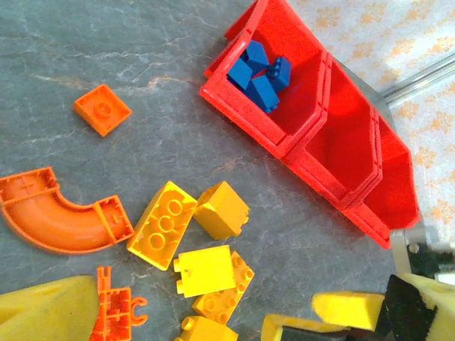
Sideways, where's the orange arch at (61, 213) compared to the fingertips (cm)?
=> The lateral move that lines the hand up with the orange arch at (61, 213) is 11.7 cm to the left.
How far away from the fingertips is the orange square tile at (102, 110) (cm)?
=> The gap between the jaw tips and the orange square tile at (102, 110) is about 20.2 cm.
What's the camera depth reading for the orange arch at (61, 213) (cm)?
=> The orange arch at (61, 213) sits 19.1 cm from the camera.
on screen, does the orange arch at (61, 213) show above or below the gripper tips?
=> In the picture, the orange arch at (61, 213) is above the gripper tips.
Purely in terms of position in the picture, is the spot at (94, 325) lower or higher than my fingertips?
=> The spot at (94, 325) is lower in the picture.
